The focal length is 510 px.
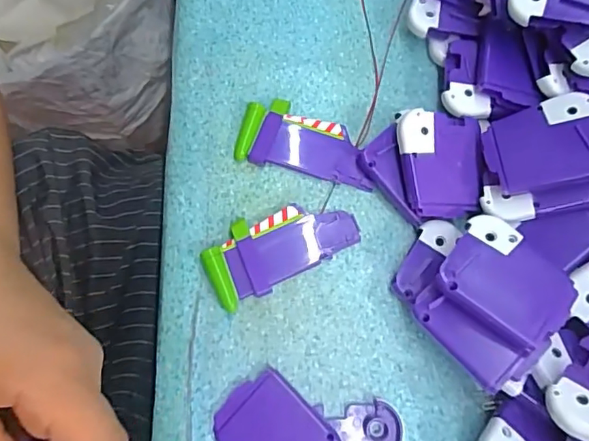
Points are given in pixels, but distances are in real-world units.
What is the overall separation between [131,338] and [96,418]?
0.193 m

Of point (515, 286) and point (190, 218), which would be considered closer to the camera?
point (515, 286)

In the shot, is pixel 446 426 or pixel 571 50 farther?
pixel 446 426

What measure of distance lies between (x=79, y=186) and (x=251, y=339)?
19.5 cm

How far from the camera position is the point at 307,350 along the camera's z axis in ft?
0.990

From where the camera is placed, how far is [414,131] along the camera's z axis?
0.955 feet

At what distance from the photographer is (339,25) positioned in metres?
0.339

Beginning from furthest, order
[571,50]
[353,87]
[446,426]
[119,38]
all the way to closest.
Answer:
[119,38]
[353,87]
[446,426]
[571,50]

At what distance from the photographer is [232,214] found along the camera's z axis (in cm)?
31.4

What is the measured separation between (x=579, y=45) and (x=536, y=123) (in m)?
0.047

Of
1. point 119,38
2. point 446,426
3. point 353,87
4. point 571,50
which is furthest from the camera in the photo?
point 119,38

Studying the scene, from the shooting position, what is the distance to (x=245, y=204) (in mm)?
316

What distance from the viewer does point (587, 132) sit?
0.871ft

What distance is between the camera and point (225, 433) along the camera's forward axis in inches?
11.27

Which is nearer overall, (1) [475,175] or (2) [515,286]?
(2) [515,286]

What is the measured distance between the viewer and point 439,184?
296mm

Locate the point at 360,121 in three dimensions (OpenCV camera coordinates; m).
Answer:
(0.043, -0.066, 0.327)

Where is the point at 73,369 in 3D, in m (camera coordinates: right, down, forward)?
(-0.082, 0.054, 0.202)

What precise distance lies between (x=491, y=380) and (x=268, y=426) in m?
0.116

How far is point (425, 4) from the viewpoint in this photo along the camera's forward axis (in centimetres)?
31.6

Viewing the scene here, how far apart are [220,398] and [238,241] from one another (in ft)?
0.278

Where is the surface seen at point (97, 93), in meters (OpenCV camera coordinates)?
(-0.282, -0.185, 0.713)

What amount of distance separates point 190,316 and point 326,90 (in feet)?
0.539
